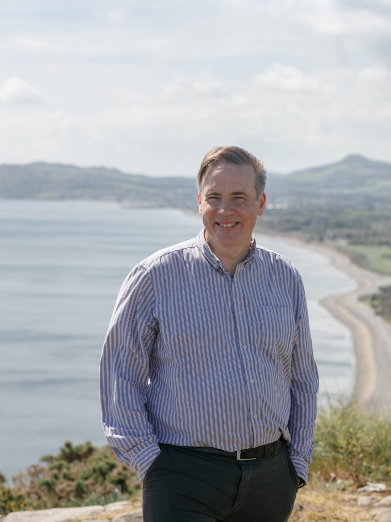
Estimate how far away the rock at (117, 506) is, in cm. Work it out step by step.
Opposite edges: (104, 509), (130, 503)
Actual size ≈ 17.3 cm
Apparent size = √((130 − 104)² + (509 − 503)²) = 27 px
Focal length ≈ 560 px
Distance = focal length × actual size ÷ apparent size = 560 × 17.3 ÷ 27 = 358.8 cm
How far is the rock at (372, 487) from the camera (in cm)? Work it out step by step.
Opposite edges: (358, 488), (387, 489)
Actual size ≈ 21.1 cm
Apparent size = √((387 − 358)² + (489 − 488)²) = 29 px
Distance = focal length × actual size ÷ apparent size = 560 × 21.1 ÷ 29 = 407.4 cm
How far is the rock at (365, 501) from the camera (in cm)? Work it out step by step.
Opposite edges: (356, 501), (374, 501)
Actual size ≈ 11.6 cm
Apparent size = 374 − 356 = 18 px
Distance = focal length × actual size ÷ apparent size = 560 × 11.6 ÷ 18 = 360.9 cm
